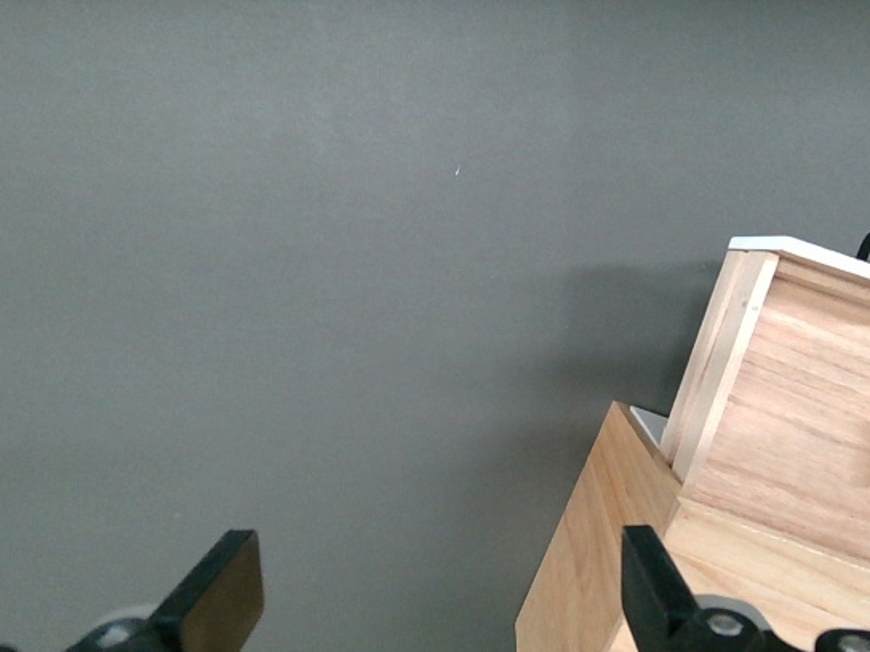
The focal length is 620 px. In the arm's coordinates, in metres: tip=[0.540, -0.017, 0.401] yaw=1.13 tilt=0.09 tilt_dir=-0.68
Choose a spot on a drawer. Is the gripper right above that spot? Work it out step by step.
Drawer: pixel (837, 408)
Going straight down, the gripper lands at: (481, 323)
Offset right in the picture ≈ 0.261 m
Offset up in the picture ≈ -0.047 m
Picture right, in the arm's axes = (cos(yaw), sin(yaw)) = (cos(1.13), sin(1.13)) = (0.427, 0.904)
Picture up, in the arm's axes = (-sin(yaw), cos(yaw)) = (-0.904, 0.427)
Move = offset right · picture right + offset up · picture up = 0.261 · (0.427, 0.904) + (-0.047) · (-0.904, 0.427) = (0.154, 0.216) m
Goal = tip + move = (0.540, -0.017) + (0.154, 0.216) = (0.694, 0.199) m
Distance to move = √(0.154² + 0.216²) = 0.265 m
Lined up (within 0.02 m)? 0.265 ≥ 0.02, so no
